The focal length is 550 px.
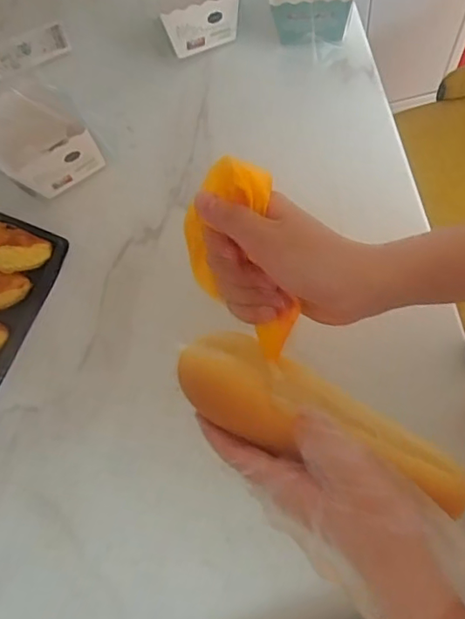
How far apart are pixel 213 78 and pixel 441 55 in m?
0.82

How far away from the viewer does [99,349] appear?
0.59 meters

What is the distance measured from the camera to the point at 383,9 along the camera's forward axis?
108.6cm

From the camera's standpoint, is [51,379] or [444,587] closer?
[444,587]

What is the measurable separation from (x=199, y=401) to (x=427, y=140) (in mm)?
684

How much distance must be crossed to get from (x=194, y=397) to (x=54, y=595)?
0.32m

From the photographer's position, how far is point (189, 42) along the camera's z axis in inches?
23.66

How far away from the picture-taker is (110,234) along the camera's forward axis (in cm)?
60.9

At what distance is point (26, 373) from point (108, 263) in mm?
133

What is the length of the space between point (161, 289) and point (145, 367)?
0.260 ft

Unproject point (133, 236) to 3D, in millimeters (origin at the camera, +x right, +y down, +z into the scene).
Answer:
(-105, -82, 607)

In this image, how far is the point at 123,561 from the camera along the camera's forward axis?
551 millimetres

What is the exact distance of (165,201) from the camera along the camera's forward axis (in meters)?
0.60

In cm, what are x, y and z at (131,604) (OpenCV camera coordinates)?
(-8.5, 25.9, 54.0)

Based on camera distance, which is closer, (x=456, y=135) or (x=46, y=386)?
(x=46, y=386)

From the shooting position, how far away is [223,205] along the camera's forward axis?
30.3cm

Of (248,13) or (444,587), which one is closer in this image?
(444,587)

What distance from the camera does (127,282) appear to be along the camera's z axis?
58.5 centimetres

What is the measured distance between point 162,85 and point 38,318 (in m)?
0.29

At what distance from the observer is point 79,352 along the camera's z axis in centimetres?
58.8

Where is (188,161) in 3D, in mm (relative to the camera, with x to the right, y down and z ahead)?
(-46, -166, 603)

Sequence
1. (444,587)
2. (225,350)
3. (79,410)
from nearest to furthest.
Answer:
1. (444,587)
2. (225,350)
3. (79,410)

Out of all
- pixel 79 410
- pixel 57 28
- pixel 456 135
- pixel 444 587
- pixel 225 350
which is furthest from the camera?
pixel 456 135
